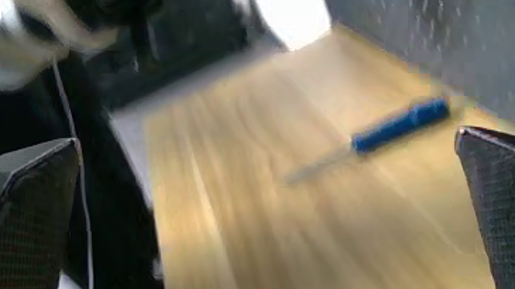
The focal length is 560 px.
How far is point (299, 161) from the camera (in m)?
0.50
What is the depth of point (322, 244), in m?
0.40
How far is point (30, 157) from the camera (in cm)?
8.7
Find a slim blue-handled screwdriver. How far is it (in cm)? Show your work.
Location: (422, 114)
Endpoints: (286, 176), (448, 103)
Apparent size = √((448 − 286)² + (176 − 103)²) = 178 px
True size ≈ 14.9 cm
Distance = focal length × true size / apparent size = 560 × 14.9 / 178 = 46.9 cm
